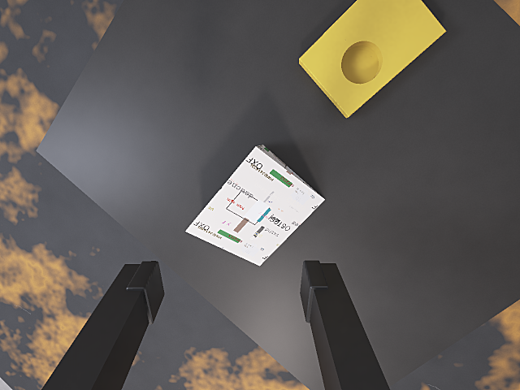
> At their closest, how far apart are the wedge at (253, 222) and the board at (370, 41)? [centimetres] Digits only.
5
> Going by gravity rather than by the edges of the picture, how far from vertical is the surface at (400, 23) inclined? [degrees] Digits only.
90
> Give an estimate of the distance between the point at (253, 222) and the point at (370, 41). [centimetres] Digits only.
14
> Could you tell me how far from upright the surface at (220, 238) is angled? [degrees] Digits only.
61
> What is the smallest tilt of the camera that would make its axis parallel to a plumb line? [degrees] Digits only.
15
